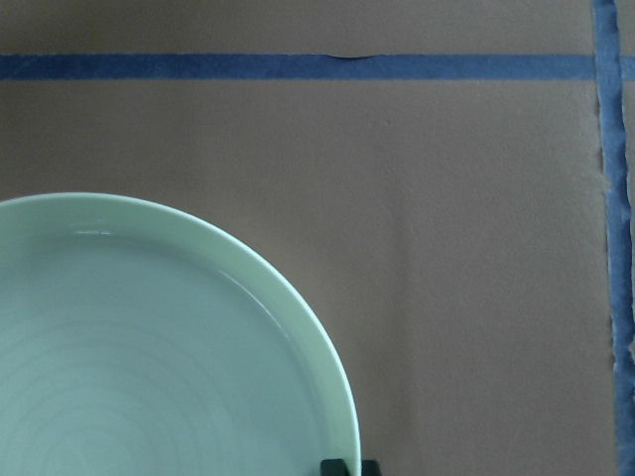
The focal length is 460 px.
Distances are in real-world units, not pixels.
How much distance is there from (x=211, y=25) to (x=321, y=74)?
46 mm

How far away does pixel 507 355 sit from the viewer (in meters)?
0.16

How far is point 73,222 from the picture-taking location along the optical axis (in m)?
0.16

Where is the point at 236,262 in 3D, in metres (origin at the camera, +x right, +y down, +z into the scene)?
(-0.028, 0.008, 0.162)

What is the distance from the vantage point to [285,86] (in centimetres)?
17.2

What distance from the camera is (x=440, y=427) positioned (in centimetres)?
16.2

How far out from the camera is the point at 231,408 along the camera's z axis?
0.532 feet

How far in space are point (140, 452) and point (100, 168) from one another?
10.3 cm

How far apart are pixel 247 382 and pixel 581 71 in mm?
169

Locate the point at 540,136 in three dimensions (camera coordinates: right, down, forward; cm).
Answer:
(8.2, -3.8, 17.0)

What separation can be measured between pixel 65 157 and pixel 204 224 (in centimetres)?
6.0

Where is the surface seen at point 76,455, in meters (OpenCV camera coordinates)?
(-0.084, 0.075, 0.160)

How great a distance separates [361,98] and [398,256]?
2.37 inches

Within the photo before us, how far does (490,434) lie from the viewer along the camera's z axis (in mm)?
162

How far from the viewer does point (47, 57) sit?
0.17 meters

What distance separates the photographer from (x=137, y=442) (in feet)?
0.53

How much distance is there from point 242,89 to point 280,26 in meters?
0.03

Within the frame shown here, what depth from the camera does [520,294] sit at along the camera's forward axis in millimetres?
166
